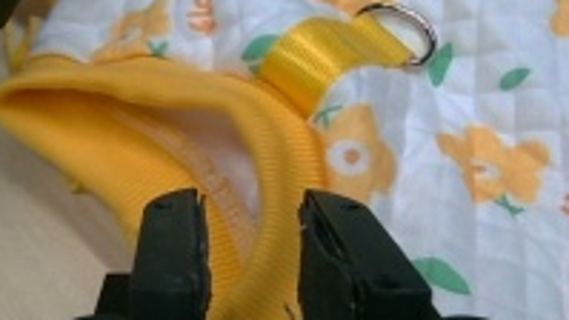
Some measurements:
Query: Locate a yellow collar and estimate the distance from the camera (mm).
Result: [164, 132], 168 millimetres
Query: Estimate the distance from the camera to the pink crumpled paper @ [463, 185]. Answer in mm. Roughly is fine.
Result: not in view
